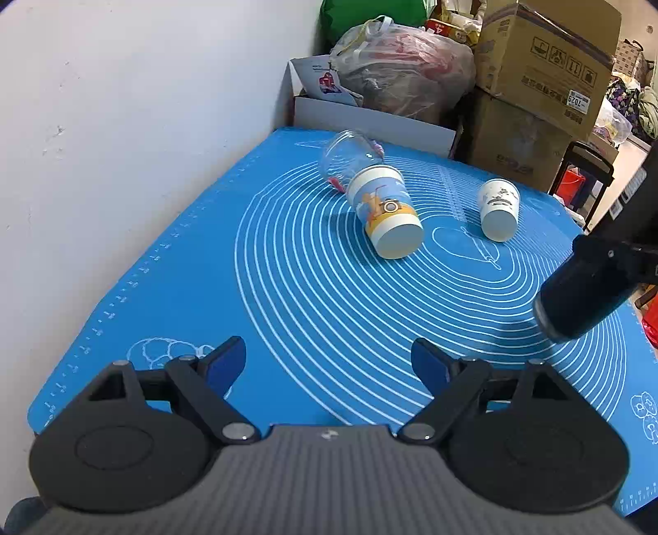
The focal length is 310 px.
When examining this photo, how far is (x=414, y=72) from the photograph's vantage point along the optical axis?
0.574 m

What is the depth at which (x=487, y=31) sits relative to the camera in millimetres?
544

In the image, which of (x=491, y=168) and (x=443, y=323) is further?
(x=491, y=168)

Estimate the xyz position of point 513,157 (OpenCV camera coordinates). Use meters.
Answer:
(0.455, -0.279, 0.619)

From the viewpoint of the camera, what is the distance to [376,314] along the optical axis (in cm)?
25.5

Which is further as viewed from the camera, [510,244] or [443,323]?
[510,244]

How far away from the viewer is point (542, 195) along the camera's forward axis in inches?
23.11

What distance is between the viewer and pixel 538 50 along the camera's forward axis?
38.3cm

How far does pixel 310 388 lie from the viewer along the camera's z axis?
0.198m

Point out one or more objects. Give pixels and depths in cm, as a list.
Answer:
- cup (584,296): 18.3 cm
- blue mat (288,263): 29.1 cm

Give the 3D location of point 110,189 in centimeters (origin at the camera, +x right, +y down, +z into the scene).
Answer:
(-20.4, -7.6, 22.6)

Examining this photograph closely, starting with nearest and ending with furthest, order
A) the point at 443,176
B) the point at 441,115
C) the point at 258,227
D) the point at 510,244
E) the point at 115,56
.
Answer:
the point at 115,56 → the point at 258,227 → the point at 510,244 → the point at 443,176 → the point at 441,115

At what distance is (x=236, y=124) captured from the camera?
441 millimetres

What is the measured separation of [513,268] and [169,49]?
473 millimetres

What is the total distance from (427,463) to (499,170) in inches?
30.77

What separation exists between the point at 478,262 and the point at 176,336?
32.5 cm

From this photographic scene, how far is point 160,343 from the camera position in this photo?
20.3cm

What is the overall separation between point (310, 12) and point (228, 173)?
52.4 centimetres
